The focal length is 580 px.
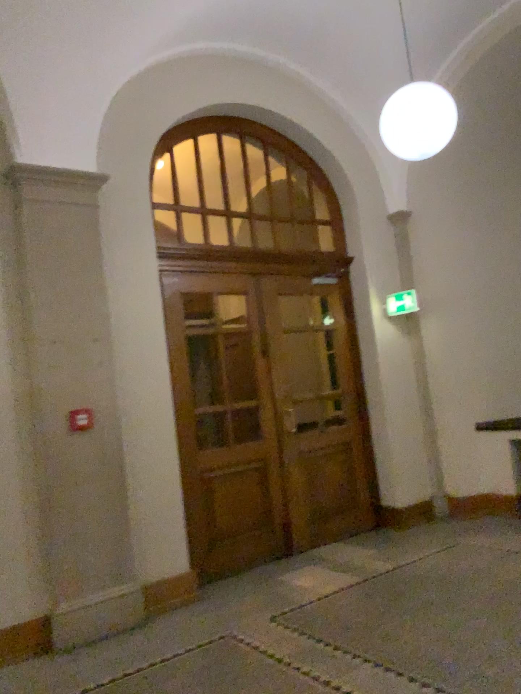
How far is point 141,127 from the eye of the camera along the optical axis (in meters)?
4.78

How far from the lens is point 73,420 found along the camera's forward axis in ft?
13.3

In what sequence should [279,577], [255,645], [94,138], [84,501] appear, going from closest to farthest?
[255,645]
[84,501]
[94,138]
[279,577]

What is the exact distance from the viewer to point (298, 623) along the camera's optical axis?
12.3 ft

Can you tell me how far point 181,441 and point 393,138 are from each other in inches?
114

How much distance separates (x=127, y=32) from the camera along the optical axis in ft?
14.1

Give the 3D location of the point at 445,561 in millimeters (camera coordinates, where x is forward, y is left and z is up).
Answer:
(4660, -1487, -1777)

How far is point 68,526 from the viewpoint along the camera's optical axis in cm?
394

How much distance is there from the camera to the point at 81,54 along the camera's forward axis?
13.7ft

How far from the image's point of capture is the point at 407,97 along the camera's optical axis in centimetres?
376

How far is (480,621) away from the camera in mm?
3520

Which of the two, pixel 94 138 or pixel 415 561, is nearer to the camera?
pixel 94 138

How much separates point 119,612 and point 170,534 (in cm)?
68

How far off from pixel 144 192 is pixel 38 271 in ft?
3.88

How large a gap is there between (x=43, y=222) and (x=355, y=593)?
11.4ft

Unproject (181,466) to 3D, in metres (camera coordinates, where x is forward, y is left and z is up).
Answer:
(4.86, 0.65, -1.06)

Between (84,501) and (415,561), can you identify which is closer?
(84,501)

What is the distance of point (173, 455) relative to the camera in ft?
15.1

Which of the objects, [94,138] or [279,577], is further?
[279,577]

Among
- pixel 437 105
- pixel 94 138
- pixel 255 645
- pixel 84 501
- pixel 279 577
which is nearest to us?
pixel 255 645

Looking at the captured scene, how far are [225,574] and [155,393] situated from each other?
5.63ft

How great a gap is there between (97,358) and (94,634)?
187 centimetres

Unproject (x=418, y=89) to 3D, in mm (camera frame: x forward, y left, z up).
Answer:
(3809, -1038, 1638)
